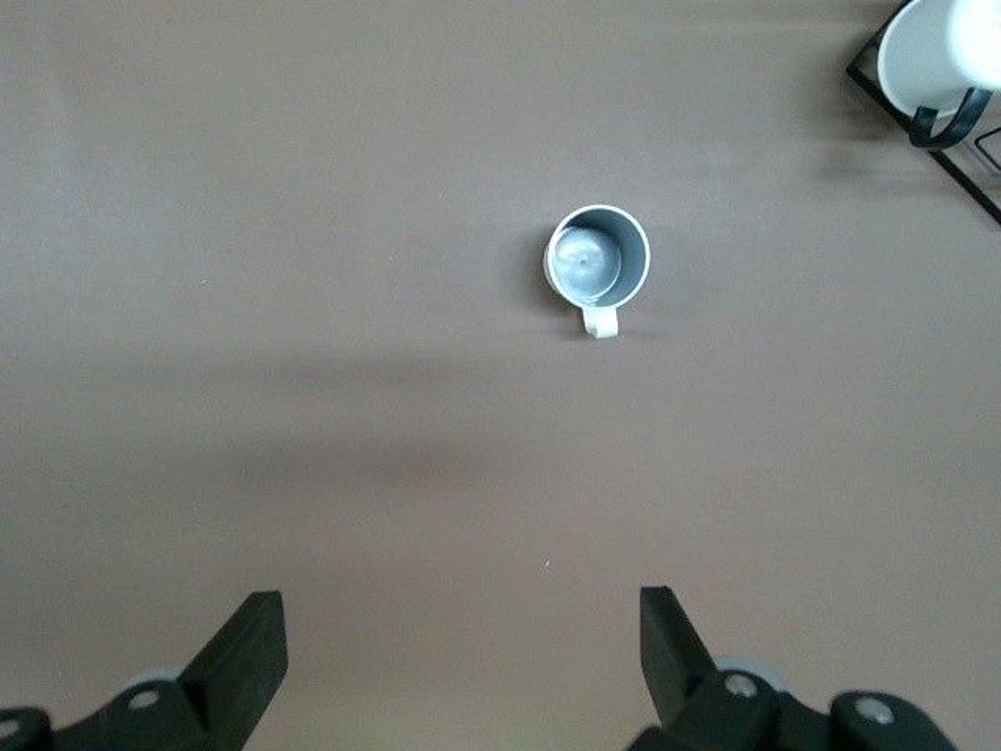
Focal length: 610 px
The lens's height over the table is 579 mm.
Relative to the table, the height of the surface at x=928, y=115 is 77 mm.
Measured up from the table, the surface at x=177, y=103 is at 0 mm.
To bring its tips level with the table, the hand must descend 427 mm.
